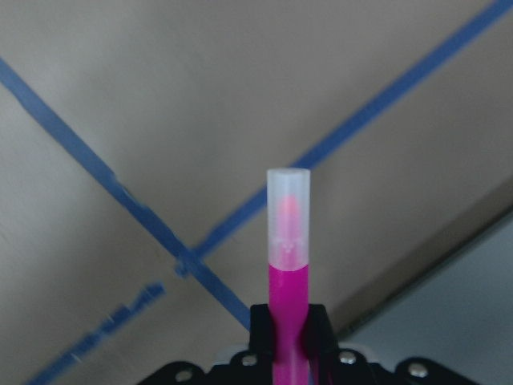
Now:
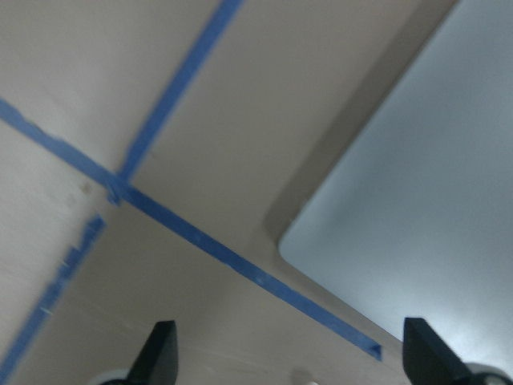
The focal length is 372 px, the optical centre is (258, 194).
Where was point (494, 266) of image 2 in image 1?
out of view
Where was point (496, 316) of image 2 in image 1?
out of view
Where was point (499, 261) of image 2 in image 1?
out of view
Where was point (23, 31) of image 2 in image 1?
out of view
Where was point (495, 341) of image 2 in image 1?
out of view
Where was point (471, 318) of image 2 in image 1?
out of view
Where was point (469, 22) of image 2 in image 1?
out of view
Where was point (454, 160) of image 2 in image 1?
out of view
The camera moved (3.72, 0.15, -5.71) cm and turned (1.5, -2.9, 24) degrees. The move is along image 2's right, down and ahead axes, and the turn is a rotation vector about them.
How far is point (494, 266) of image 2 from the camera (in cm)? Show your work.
In image 1: out of view, so can't triangulate
Depth ≈ 28.8 cm
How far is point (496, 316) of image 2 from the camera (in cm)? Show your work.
In image 1: out of view, so can't triangulate
Depth ≈ 29.6 cm
